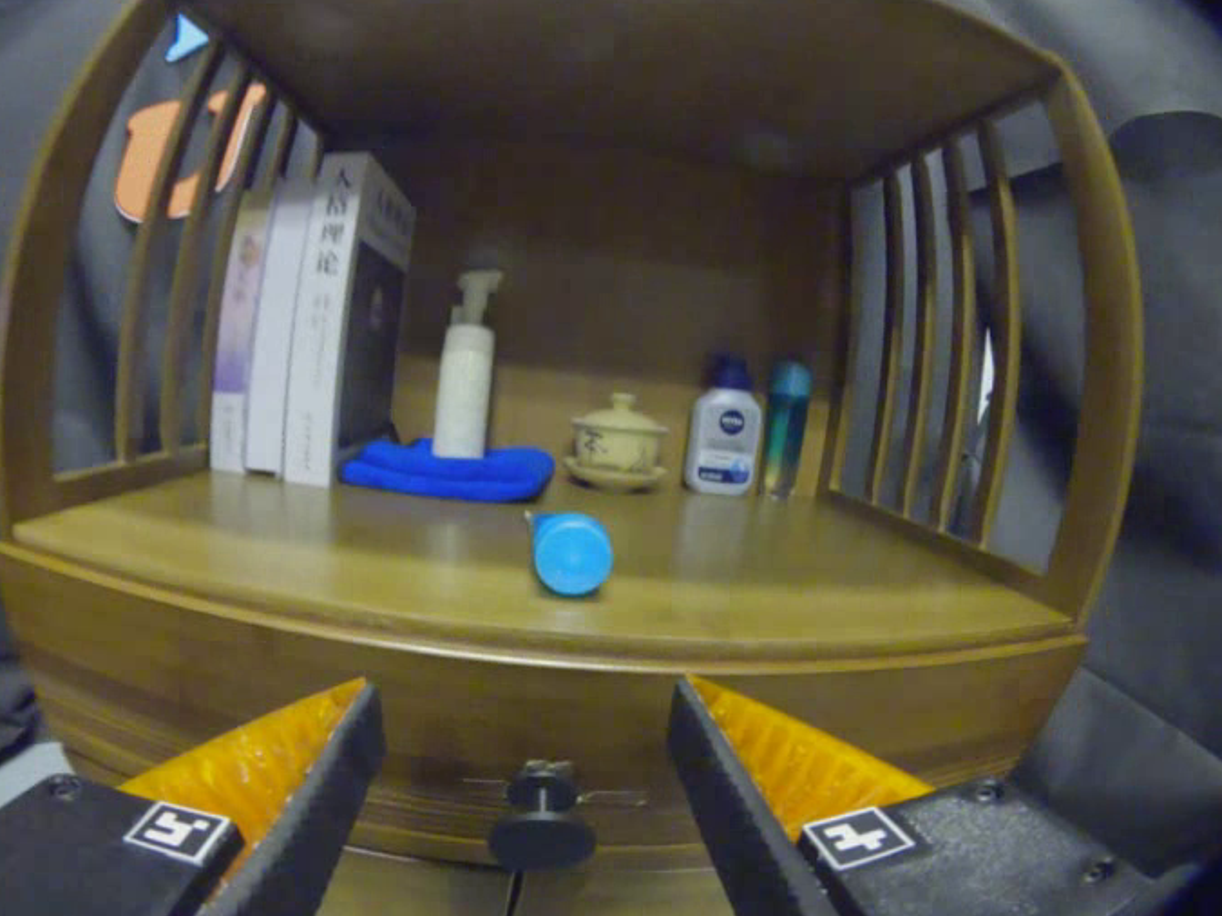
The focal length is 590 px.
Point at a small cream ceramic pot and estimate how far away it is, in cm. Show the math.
Position in the image: (620, 440)
Endpoints: (574, 433), (665, 433)
Apparent span = 665 − 574 = 91 px
Actual span ≈ 7.2 cm
Depth = focal length × actual span ÷ apparent span = 590 × 7.2 ÷ 91 = 46.7 cm
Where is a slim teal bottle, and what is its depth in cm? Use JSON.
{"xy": [788, 382], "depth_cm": 50.1}
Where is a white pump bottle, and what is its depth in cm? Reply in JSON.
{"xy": [466, 364], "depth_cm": 47.5}
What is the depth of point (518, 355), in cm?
52.5
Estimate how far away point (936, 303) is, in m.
0.363
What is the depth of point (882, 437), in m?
0.424
